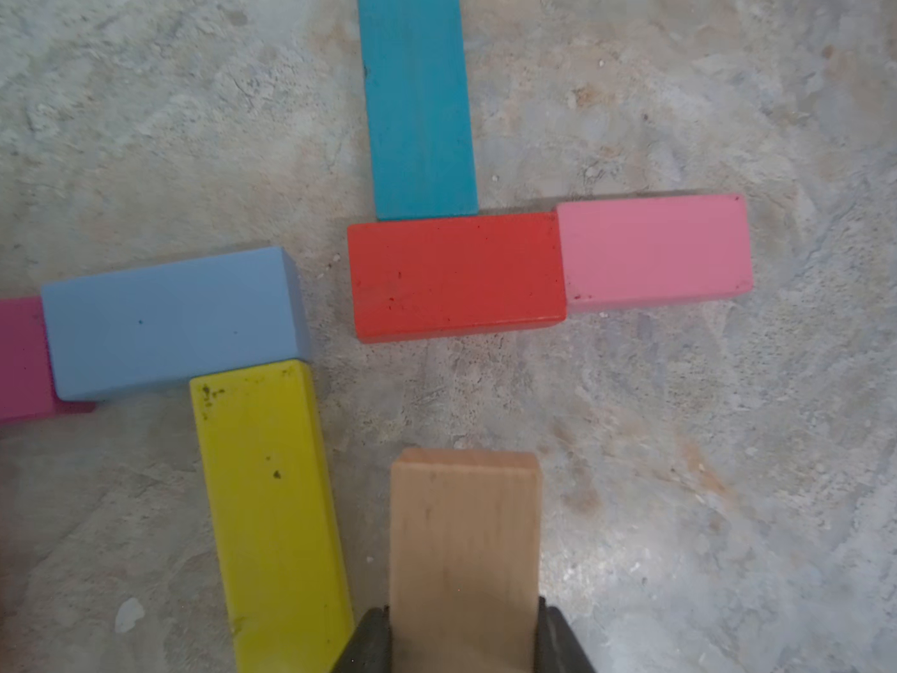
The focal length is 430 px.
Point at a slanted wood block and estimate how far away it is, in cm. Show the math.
Pixel: (464, 498)
Endpoints: (389, 595), (537, 598)
Apparent size = √((537 − 389)² + (598 − 595)²) = 148 px
True size ≈ 2.7 cm
Distance = focal length × true size ÷ apparent size = 430 × 2.7 ÷ 148 = 7.8 cm
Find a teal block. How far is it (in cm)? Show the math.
Pixel: (413, 55)
Endpoints: (366, 100), (467, 91)
Apparent size = √((467 − 366)² + (100 − 91)²) = 101 px
True size ≈ 3.0 cm
Distance = focal length × true size ÷ apparent size = 430 × 3.0 ÷ 101 = 12.8 cm
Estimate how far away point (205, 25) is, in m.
0.12
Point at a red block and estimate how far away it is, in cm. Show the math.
Pixel: (447, 277)
Endpoints: (352, 284), (562, 267)
Apparent size = √((562 − 352)² + (284 − 267)²) = 211 px
True size ≈ 5.7 cm
Distance = focal length × true size ÷ apparent size = 430 × 5.7 ÷ 211 = 11.6 cm
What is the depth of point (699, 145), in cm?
14.0
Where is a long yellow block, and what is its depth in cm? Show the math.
Pixel: (255, 407)
Endpoints: (219, 557), (338, 537)
Apparent size = √((338 − 219)² + (557 − 537)²) = 121 px
True size ≈ 2.9 cm
Distance = focal length × true size ÷ apparent size = 430 × 2.9 ÷ 121 = 10.3 cm
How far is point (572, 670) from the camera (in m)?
0.07
